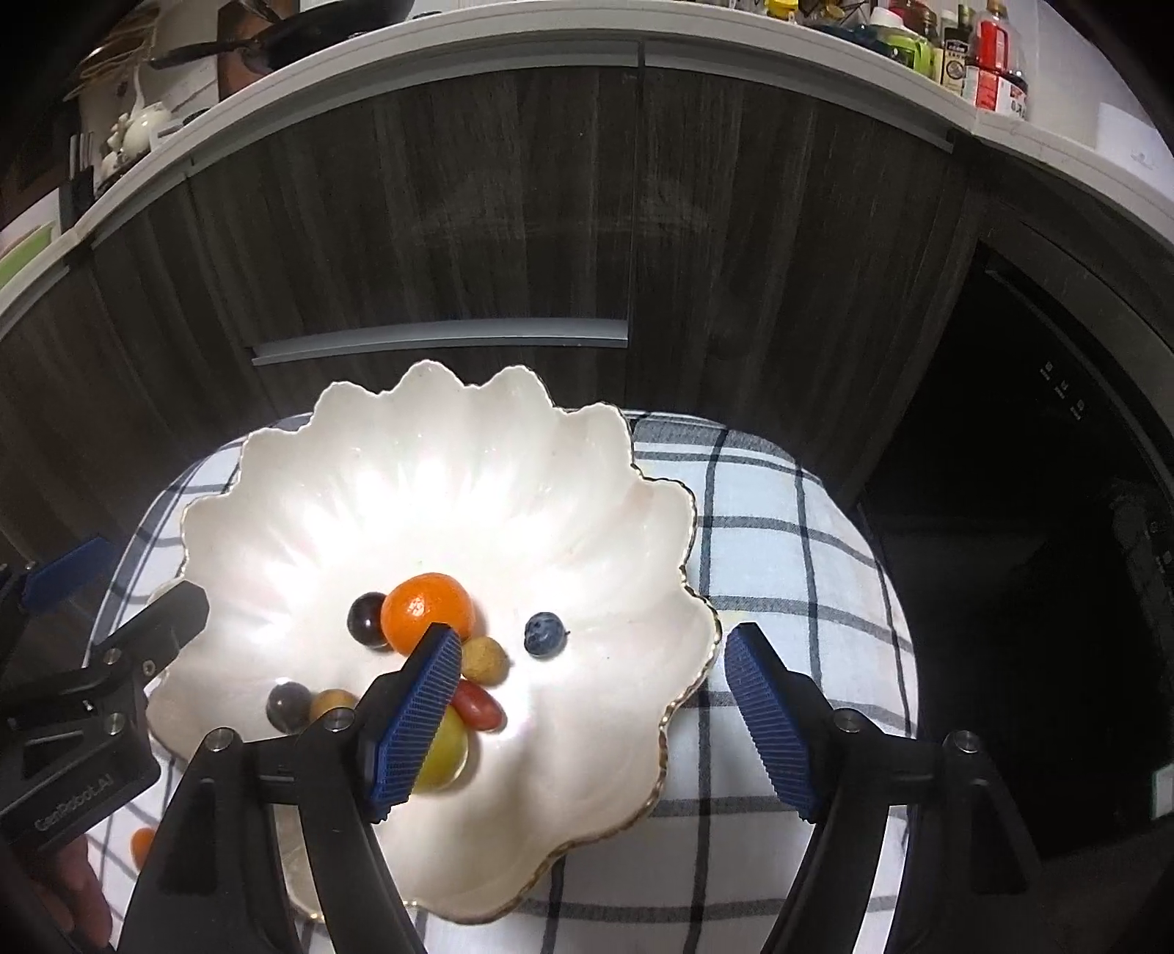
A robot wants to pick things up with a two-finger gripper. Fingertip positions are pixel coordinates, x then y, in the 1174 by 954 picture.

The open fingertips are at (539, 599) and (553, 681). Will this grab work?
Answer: Yes

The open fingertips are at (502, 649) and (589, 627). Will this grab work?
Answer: No

